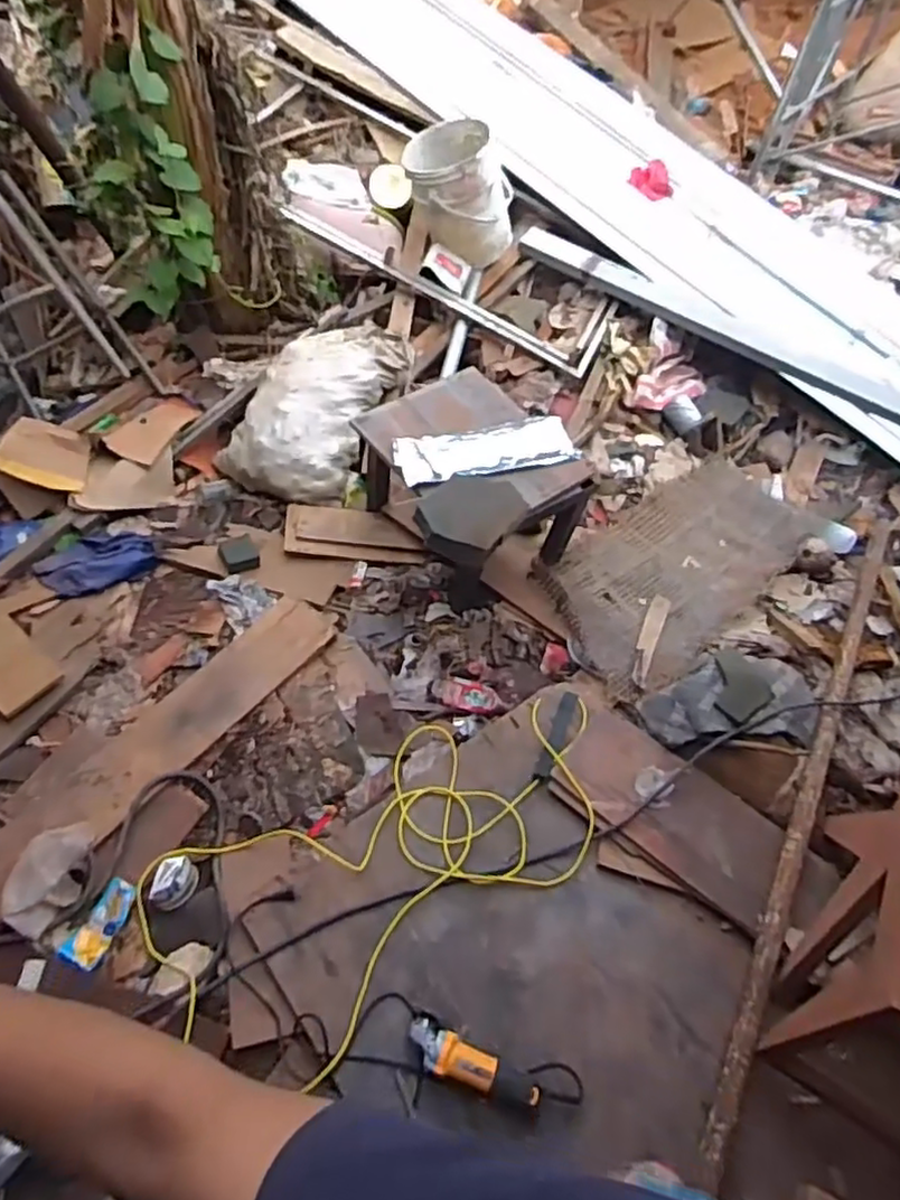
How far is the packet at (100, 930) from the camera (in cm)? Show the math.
Endpoints: (130, 883), (71, 964)
Real size ≈ 20.8 cm
Size in pixels = √((130 - 71)² + (964 - 883)²) = 100 px
Focal length ≈ 720 px
Distance = focal length × real size / size in pixels = 720 × 20.8 / 100 = 149.8 cm
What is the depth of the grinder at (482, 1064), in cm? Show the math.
Endpoints: (409, 1032), (537, 1108)
Real size ≈ 28.1 cm
Size in pixels = √((537 - 409)² + (1108 - 1032)²) = 149 px
Distance = focal length × real size / size in pixels = 720 × 28.1 / 149 = 135.8 cm
